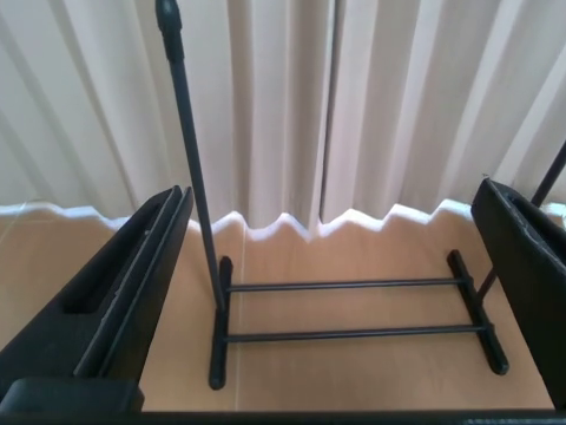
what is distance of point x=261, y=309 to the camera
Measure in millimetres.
1155 mm or so.
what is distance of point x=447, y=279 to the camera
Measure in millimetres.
1200 mm or so.
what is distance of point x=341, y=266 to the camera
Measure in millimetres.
1268 mm or so.
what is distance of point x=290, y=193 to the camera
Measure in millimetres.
1321 mm or so.
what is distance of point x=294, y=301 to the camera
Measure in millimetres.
1173 mm or so.
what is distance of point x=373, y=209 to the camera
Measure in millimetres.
1363 mm or so.
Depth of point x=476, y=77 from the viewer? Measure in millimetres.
I'd estimate 1013 mm.
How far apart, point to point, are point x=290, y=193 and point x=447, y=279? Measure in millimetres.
Just about 583 mm.
